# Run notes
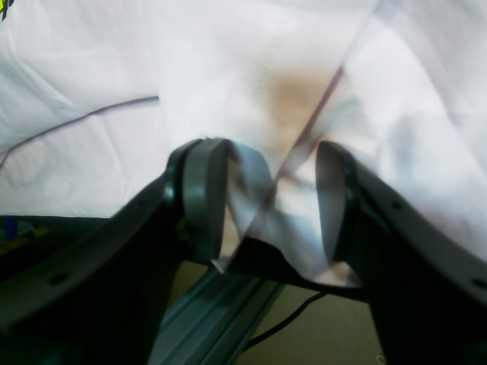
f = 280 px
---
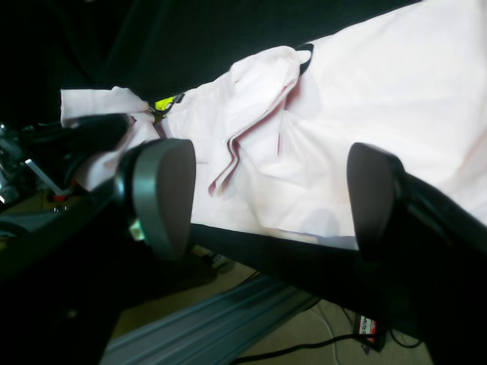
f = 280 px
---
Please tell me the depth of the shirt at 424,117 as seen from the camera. 17.7 centimetres, roughly.
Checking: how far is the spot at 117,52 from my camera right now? About 49.5 centimetres from the camera.
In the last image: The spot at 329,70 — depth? That's 22.0 centimetres.
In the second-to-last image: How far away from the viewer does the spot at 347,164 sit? The depth is 8.5 centimetres.
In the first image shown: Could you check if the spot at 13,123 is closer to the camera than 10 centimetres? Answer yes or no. no
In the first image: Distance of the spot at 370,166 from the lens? Around 10.6 centimetres.
